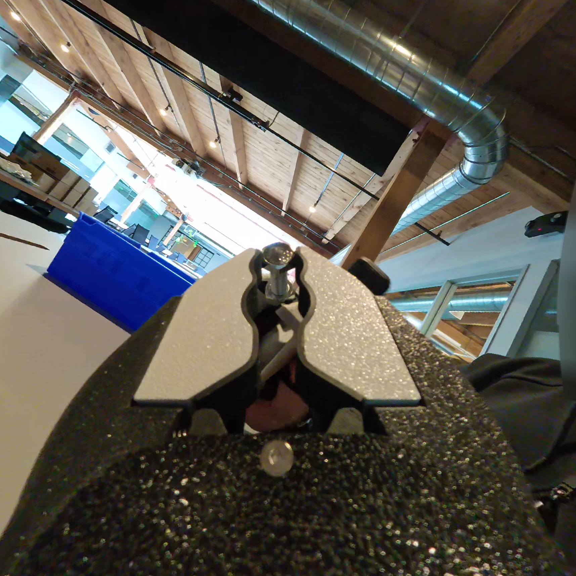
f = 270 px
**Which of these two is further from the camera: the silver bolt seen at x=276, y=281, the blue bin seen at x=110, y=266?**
the blue bin

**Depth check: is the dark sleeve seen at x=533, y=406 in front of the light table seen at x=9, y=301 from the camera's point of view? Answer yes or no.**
no

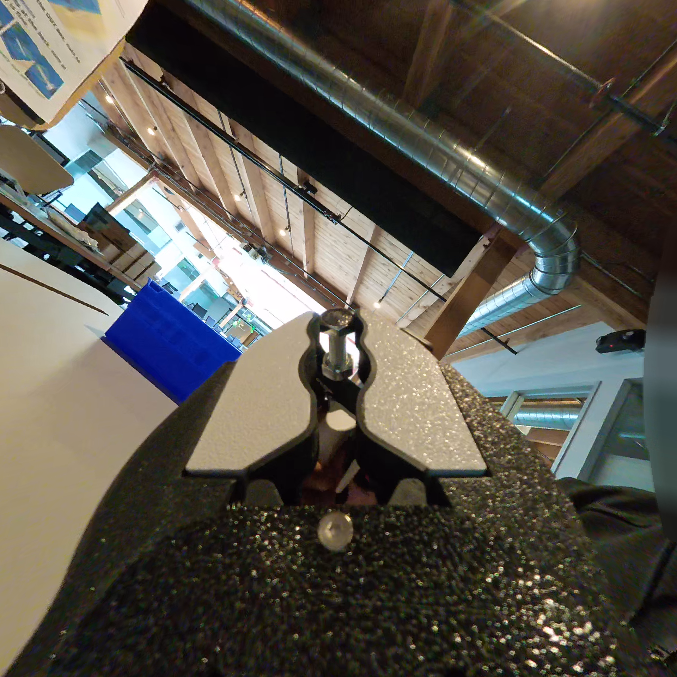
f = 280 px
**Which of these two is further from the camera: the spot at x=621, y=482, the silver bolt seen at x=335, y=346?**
the spot at x=621, y=482

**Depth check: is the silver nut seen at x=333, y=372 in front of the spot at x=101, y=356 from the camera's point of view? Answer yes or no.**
yes

